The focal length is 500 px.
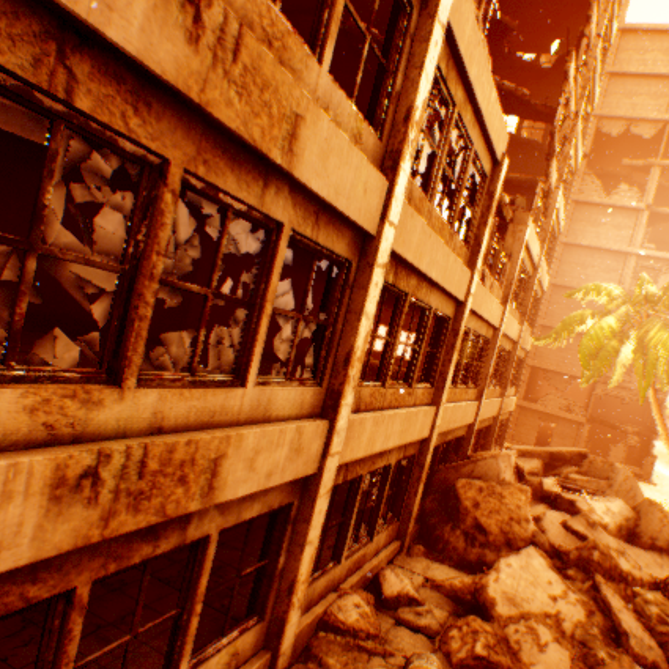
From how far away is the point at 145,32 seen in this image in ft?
10.3

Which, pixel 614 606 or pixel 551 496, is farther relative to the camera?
pixel 551 496

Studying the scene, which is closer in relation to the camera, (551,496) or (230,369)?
(230,369)

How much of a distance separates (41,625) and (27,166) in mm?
7741

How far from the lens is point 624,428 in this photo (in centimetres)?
3333

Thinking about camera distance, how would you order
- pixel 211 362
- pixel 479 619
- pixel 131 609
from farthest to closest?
pixel 211 362 > pixel 479 619 > pixel 131 609

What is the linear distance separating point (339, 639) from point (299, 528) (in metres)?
2.48

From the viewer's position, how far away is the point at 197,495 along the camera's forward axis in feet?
14.3

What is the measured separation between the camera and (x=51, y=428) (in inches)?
128

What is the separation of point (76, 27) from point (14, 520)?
2.69m

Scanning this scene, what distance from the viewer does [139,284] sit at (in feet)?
11.9

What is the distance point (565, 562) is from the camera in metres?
9.45

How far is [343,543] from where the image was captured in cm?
808

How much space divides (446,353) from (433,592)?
4.83 m

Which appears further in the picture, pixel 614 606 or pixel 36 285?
pixel 36 285

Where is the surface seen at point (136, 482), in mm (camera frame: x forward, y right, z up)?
(3741, -1402, -1080)

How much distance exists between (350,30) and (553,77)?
45.4 feet

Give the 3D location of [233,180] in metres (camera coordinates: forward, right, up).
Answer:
(4.14, -0.75, 1.18)

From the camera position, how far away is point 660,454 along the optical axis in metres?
61.4

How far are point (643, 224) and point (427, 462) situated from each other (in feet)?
105

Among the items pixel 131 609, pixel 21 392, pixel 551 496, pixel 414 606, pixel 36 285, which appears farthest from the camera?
pixel 551 496

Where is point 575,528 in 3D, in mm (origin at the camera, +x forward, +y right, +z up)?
(11213, 5814, -4672)

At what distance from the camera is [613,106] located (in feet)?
117
